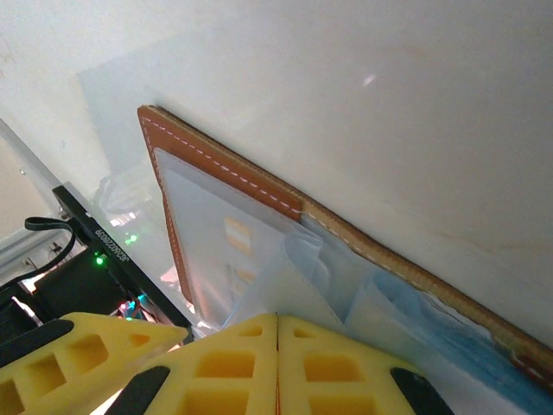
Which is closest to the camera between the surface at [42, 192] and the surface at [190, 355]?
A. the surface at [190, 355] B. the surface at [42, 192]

A. the surface at [190, 355]

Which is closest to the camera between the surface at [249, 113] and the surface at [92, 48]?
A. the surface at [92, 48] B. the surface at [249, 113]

B. the surface at [249, 113]

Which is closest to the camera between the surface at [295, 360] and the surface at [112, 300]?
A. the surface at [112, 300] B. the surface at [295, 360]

B. the surface at [295, 360]

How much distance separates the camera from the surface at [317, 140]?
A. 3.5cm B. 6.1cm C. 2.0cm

B. 6.1cm

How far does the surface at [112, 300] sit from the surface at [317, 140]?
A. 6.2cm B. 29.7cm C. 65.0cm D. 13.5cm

B. 29.7cm

